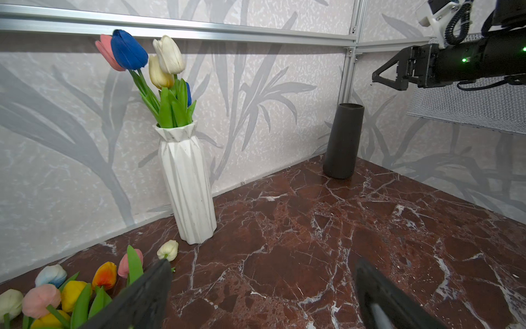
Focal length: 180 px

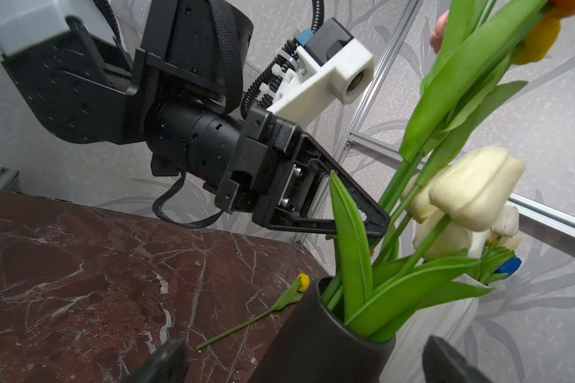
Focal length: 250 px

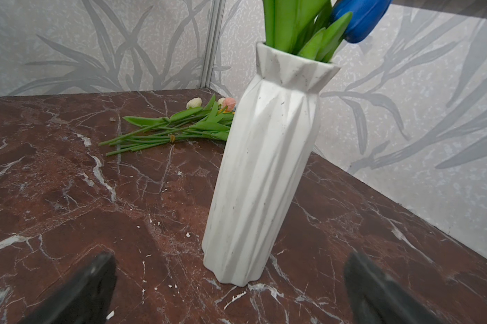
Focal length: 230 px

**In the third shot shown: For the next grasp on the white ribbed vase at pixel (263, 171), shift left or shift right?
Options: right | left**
right

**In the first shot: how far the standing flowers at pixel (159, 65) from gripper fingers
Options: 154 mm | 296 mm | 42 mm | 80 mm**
296 mm

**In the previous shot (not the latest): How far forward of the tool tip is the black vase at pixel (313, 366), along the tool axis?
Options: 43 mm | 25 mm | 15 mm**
43 mm

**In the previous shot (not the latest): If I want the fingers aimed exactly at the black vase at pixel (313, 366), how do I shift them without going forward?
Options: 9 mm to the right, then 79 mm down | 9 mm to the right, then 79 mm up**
9 mm to the right, then 79 mm down

